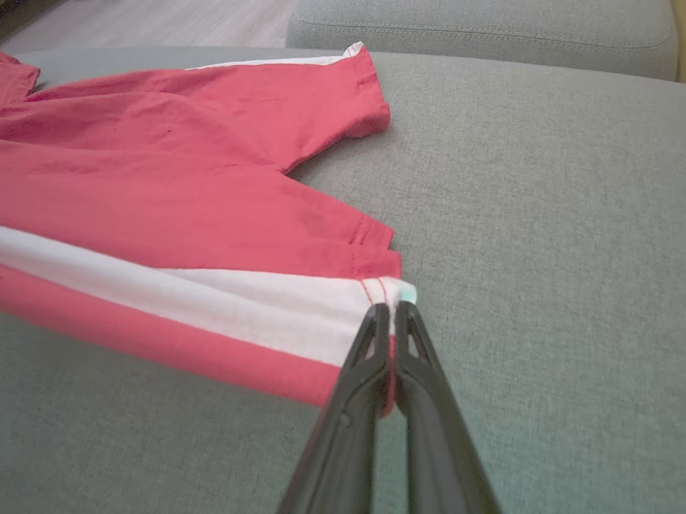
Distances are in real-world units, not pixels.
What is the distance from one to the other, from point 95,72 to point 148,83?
0.15m

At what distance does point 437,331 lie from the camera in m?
0.19

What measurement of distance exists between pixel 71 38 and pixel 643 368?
2.15 m

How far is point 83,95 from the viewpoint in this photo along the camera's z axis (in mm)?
344

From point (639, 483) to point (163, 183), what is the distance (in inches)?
12.57

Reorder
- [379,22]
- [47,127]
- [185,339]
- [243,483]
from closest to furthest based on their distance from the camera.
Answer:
[185,339], [243,483], [47,127], [379,22]

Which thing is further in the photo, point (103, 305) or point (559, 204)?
point (559, 204)

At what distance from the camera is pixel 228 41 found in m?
1.32

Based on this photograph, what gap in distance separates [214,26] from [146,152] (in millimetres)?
1424

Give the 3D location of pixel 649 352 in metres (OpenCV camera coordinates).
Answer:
(0.160, 0.049, 0.161)

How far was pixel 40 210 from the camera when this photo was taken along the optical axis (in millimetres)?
236

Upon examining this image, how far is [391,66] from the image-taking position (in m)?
0.36

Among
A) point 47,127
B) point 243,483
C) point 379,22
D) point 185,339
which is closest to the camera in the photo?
point 185,339

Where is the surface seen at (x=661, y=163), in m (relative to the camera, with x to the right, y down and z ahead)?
(0.230, -0.070, 0.230)

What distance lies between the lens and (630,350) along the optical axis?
6.42 inches

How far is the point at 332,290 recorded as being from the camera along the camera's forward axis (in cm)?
14.9

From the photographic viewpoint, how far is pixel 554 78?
0.32 meters

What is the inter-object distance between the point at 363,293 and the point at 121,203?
0.599 feet

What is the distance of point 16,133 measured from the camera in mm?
309

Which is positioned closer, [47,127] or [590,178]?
[590,178]

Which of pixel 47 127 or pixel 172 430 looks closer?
pixel 172 430

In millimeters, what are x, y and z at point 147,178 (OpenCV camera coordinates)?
(-131, -52, 260)

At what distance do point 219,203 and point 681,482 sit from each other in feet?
0.94
